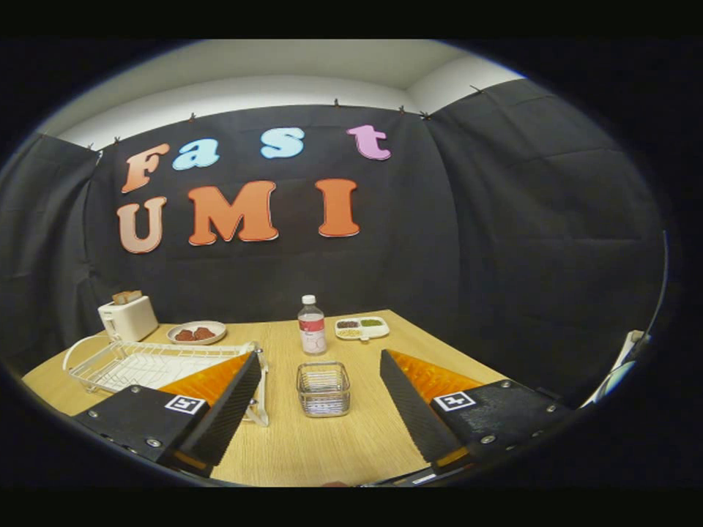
**Question:** Farther one, pixel column 427, row 134 or the white toaster at column 128, row 318?
**Answer:** pixel column 427, row 134

**Question:** Check if pixel column 131, row 203 is closer to camera than the wooden table at column 343, row 447.
**Answer:** nope

**Question:** closer one? pixel column 422, row 178 / pixel column 339, row 446
**Answer:** pixel column 339, row 446

**Question:** Compute the depth of pixel column 471, row 178 in camera coordinates.
**Answer:** 80.3 cm

**Question:** If I'm looking through this camera, how far away is pixel column 359, row 135?
**Answer:** 81.3 cm

**Question:** Give the depth of pixel column 471, row 348 relative to the camera.
**Answer:** 83.4 cm

**Question:** Next, the distance between the wooden table at column 343, row 447 and the white toaster at column 128, row 318.
**Answer:** 60.7 cm

